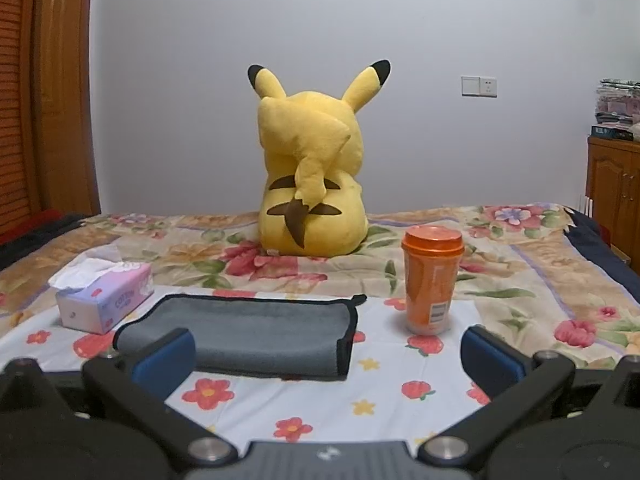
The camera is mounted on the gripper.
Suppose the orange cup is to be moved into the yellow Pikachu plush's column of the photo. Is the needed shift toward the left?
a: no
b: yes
b
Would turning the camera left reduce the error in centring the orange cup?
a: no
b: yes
a
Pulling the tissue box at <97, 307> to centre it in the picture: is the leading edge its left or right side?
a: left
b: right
b
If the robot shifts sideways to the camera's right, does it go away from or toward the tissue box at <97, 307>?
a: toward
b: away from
b
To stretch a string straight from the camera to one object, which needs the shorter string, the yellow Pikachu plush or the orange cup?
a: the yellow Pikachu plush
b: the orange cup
b
